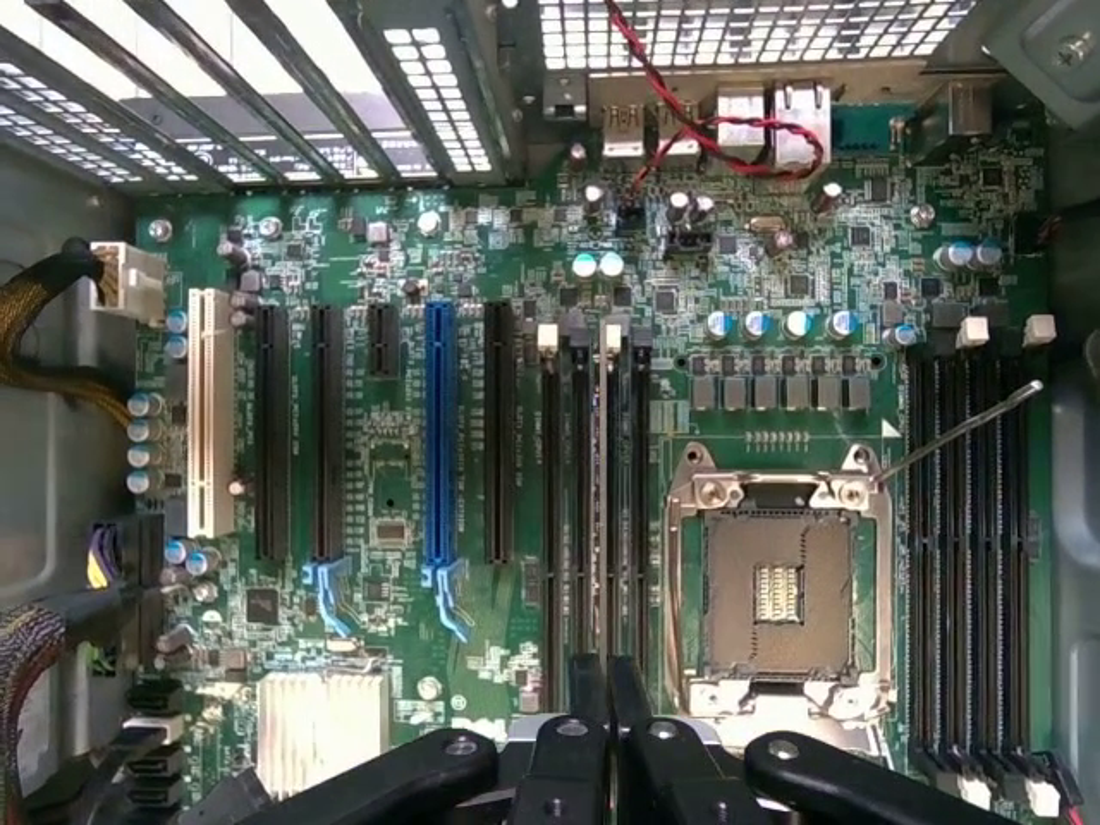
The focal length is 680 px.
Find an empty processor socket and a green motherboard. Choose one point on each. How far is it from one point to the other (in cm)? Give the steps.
Empty processor socket: at (784, 583), depth ≈ 23.2 cm
Green motherboard: at (394, 466), depth ≈ 24.3 cm
Difference across the image ≈ 14.2 cm
Depth difference = 24.3 − 23.2 = 1.1 cm
Total distance = √(difference across the image² + depth difference²) = √(14.2² + 1.1²) = 14.2 cm
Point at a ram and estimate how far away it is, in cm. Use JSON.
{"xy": [600, 516], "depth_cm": 23.3}
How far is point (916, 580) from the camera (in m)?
0.227
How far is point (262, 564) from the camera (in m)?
0.246
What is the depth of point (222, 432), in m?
0.237
